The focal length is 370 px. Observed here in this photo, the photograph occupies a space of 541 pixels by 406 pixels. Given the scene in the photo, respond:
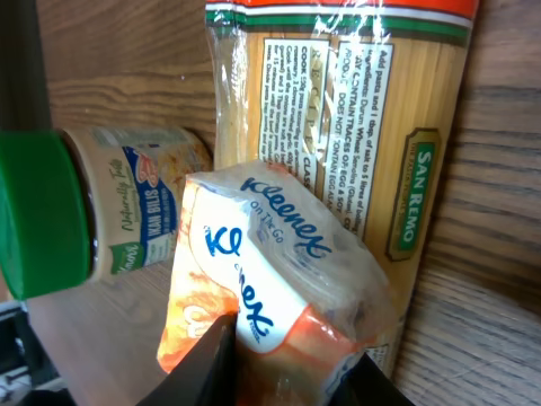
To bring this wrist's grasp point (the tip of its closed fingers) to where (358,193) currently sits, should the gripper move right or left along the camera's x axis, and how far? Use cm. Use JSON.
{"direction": "right", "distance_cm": 1.8}

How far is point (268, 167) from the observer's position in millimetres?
95

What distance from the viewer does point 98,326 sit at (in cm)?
35.8

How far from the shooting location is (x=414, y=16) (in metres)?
0.075

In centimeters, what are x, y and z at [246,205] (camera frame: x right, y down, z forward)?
(-0.5, 0.1, 8.1)

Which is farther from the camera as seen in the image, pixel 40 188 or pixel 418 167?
pixel 40 188

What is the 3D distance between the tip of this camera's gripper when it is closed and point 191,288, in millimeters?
26

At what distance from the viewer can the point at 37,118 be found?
0.356 meters

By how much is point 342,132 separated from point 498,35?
46 millimetres

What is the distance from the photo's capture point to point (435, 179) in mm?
90

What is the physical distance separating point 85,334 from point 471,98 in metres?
0.428

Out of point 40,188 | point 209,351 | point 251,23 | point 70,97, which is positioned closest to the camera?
point 209,351

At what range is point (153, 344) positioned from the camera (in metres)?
0.267

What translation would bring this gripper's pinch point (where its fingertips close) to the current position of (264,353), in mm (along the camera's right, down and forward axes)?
(-4, -3, -18)

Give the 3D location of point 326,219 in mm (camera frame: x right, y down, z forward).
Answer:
(13, 4, 86)

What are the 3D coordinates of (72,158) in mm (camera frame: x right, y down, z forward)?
(-73, -17, 137)

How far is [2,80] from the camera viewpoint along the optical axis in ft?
1.082

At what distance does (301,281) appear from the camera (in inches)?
2.88

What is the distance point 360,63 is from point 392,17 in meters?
0.011

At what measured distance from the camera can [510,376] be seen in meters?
0.096

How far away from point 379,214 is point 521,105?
1.69 inches

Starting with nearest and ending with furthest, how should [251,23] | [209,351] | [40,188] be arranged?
[209,351] < [251,23] < [40,188]

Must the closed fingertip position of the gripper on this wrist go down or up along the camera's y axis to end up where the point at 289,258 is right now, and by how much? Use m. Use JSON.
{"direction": "up", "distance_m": 0.023}

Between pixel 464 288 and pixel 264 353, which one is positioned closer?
pixel 264 353

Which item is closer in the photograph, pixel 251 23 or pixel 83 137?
pixel 251 23

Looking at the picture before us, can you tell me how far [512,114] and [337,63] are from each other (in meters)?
0.045
